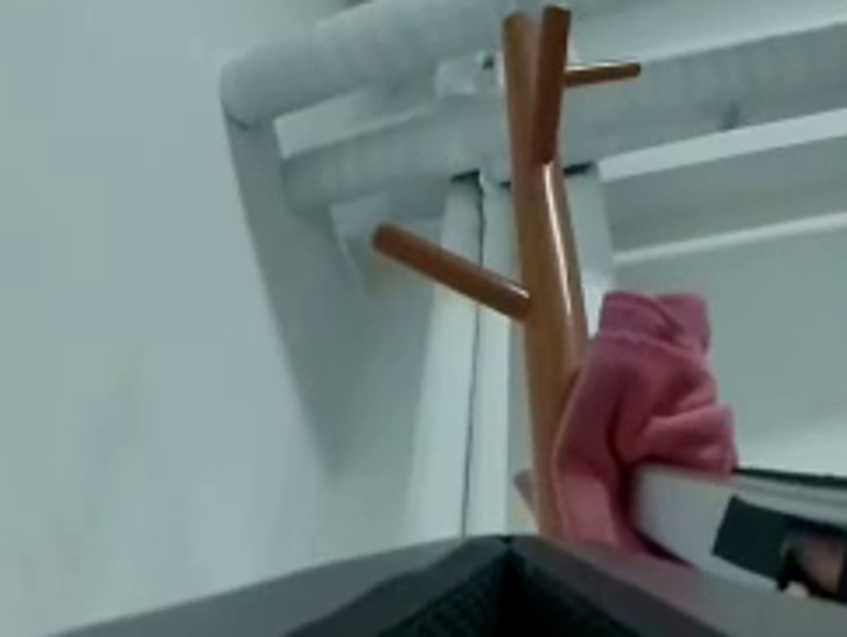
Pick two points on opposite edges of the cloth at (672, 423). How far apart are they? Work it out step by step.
Actual size ≈ 6.3 cm
Edges: (561, 423), (733, 423)
Apparent size = 733 − 561 = 172 px
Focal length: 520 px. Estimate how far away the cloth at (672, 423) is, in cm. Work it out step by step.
Depth = focal length × actual size ÷ apparent size = 520 × 6.3 ÷ 172 = 19.0 cm
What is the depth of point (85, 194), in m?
0.484
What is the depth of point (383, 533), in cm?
75.1
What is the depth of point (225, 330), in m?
0.674
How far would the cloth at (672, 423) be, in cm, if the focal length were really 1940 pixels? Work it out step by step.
Depth = focal length × actual size ÷ apparent size = 1940 × 6.3 ÷ 172 = 71.1 cm
